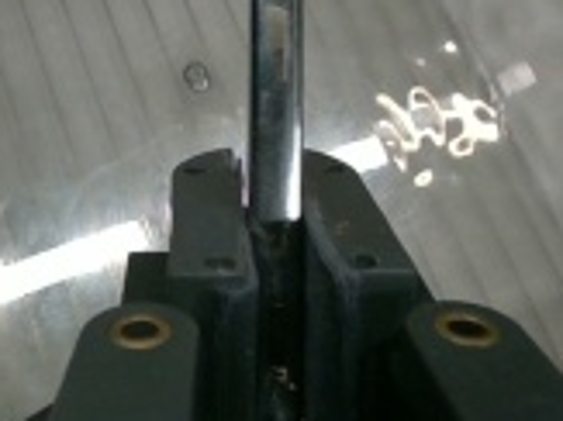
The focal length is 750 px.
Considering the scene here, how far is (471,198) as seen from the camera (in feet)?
0.645

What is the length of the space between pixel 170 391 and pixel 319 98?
14.1 cm

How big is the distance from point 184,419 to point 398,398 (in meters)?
0.026

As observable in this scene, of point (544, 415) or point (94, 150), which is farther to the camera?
point (94, 150)

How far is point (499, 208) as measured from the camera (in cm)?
19.7

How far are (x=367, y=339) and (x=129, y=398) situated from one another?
0.028m

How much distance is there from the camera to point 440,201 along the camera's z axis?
0.195 meters

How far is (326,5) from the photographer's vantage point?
8.01 inches

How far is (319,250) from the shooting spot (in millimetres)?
87

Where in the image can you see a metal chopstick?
[274, 5]

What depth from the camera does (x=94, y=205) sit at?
0.579 ft

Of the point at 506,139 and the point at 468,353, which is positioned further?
the point at 506,139

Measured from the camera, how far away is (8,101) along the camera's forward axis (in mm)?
179

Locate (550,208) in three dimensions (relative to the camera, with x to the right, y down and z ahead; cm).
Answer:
(6.8, -0.1, 19.9)

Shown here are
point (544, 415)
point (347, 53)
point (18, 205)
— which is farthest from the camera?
point (347, 53)

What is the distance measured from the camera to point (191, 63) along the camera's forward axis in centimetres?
19.1

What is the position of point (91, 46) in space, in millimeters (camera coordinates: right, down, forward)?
(-49, -42, 187)

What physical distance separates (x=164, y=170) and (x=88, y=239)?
2.5cm
